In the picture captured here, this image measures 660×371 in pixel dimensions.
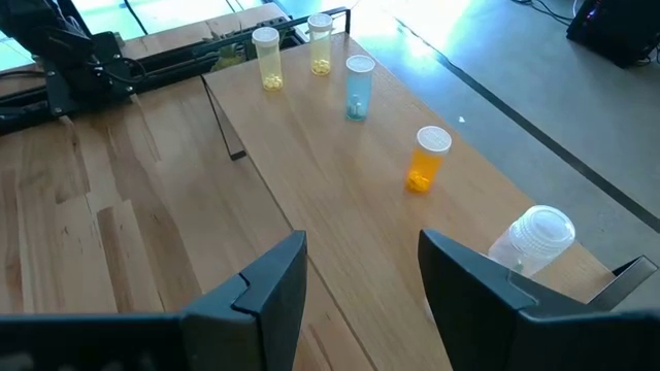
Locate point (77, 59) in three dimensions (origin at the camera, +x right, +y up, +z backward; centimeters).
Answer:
(-39.4, 19.2, -50.2)

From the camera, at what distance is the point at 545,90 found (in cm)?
193.7

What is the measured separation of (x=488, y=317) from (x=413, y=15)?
267.2 centimetres

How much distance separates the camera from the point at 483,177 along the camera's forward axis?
0.31 m

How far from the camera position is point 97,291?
1.256 ft

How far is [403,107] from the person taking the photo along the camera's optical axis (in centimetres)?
36.4

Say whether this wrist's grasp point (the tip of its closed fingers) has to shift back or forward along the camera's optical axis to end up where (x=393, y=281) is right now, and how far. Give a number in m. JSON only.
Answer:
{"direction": "forward", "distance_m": 0.142}

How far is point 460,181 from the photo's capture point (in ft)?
1.01

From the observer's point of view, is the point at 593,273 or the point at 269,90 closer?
the point at 593,273

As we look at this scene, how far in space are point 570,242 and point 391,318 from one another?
5.00 inches

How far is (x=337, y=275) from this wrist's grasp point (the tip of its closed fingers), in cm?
15.2

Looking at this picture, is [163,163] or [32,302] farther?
[163,163]

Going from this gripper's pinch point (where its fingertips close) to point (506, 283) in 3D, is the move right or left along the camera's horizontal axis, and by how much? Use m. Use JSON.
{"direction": "right", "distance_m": 0.025}

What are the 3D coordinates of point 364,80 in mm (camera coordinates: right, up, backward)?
(25, 97, -309)

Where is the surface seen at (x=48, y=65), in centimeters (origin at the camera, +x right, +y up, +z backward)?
(-50.6, 21.1, -58.0)

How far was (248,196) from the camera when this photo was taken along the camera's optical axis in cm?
46.6

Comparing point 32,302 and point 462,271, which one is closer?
point 462,271

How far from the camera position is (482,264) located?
7.9 centimetres

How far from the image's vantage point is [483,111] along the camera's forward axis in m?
1.81

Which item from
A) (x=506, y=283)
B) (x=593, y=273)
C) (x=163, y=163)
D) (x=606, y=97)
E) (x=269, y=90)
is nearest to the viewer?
(x=506, y=283)

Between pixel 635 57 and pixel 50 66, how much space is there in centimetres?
278.4

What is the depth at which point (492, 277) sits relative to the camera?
7.2cm

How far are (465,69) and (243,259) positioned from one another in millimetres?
2018

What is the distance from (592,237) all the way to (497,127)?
67.6cm

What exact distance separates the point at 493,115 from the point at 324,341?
1.76 metres

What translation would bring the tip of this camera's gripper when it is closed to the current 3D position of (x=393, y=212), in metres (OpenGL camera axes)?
(0.037, -0.004, -0.177)

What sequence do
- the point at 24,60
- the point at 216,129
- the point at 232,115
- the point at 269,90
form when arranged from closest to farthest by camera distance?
1. the point at 232,115
2. the point at 269,90
3. the point at 216,129
4. the point at 24,60
